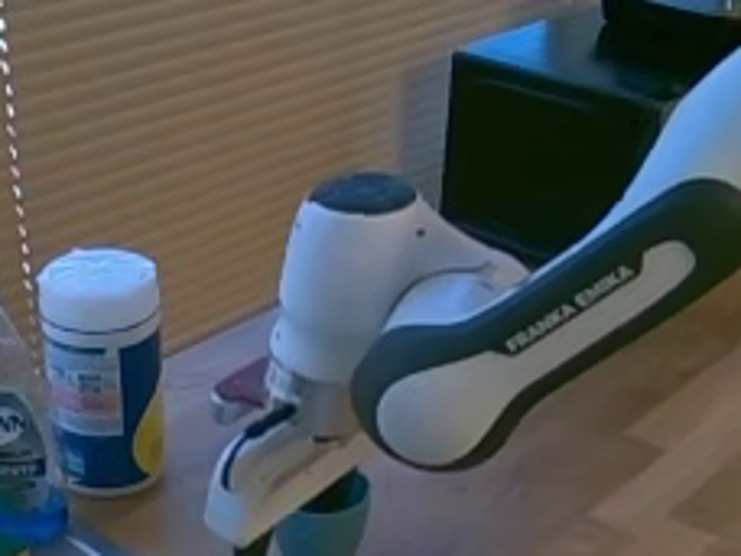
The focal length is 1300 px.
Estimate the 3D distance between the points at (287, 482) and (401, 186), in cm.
22.7
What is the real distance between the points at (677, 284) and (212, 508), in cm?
36.3
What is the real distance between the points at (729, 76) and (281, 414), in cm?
36.0
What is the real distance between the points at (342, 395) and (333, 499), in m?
0.169
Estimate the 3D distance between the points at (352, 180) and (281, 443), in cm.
18.8
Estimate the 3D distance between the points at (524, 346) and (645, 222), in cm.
9.5
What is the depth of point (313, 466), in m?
0.961
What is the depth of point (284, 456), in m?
0.915
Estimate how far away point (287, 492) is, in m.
0.948
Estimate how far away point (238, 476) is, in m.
0.906
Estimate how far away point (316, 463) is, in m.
0.962
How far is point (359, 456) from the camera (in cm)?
101.5
